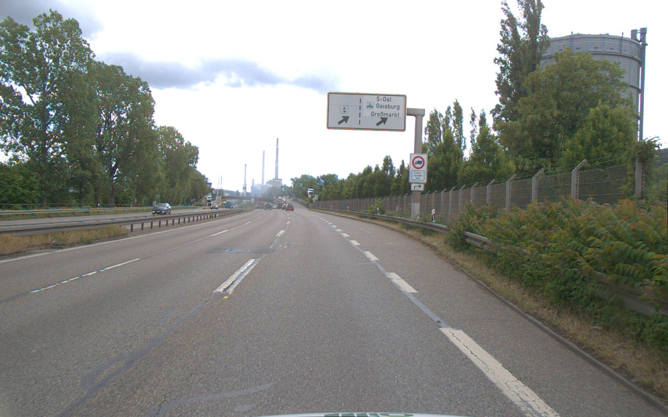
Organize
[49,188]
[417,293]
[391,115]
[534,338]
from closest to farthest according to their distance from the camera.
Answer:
[534,338] < [417,293] < [391,115] < [49,188]

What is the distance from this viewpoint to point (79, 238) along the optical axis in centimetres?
2113

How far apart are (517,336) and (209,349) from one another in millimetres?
3506

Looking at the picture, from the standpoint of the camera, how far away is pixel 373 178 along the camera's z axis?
73170 mm

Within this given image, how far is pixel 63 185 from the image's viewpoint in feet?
234

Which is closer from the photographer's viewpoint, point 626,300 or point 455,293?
point 626,300

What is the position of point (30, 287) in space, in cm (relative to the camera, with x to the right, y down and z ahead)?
(-564, 144, 1023)

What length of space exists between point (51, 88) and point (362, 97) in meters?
53.6

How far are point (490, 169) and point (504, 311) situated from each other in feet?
85.5

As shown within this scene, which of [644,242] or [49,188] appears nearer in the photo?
[644,242]

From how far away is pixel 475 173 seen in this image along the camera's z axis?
33339 millimetres

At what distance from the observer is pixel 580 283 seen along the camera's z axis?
23.3 feet

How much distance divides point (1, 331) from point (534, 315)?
6.71 meters

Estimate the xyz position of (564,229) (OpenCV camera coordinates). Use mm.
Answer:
(3058, 310, 7649)

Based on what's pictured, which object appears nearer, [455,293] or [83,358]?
[83,358]

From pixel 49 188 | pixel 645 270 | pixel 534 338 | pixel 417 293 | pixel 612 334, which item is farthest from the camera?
pixel 49 188

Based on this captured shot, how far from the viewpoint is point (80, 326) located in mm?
7047

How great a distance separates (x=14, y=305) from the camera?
27.3 ft

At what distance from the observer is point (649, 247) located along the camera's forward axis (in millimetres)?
5857

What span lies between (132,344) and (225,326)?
1.28 m

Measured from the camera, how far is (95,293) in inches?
382

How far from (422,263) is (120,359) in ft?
33.4

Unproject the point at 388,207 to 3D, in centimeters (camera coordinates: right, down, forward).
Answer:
(423, 21, 4806)
